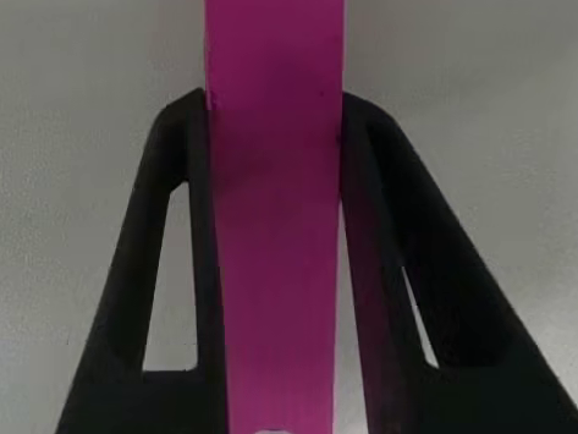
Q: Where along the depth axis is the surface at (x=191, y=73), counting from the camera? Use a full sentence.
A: The surface at (x=191, y=73) sits 12.6 centimeters from the camera.
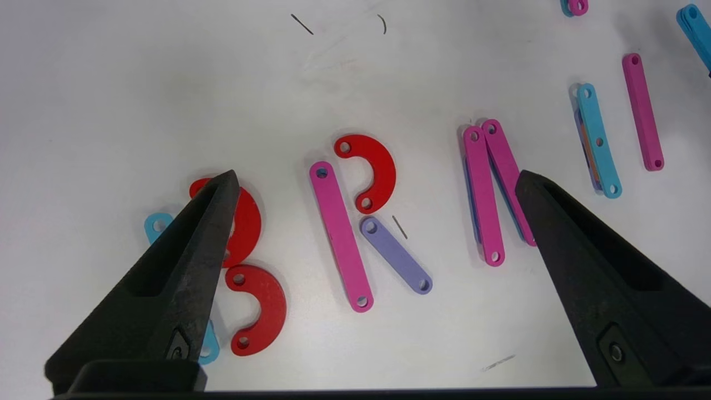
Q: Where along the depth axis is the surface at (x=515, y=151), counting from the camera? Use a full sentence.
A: The surface at (x=515, y=151) sits 34.7 centimeters from the camera.
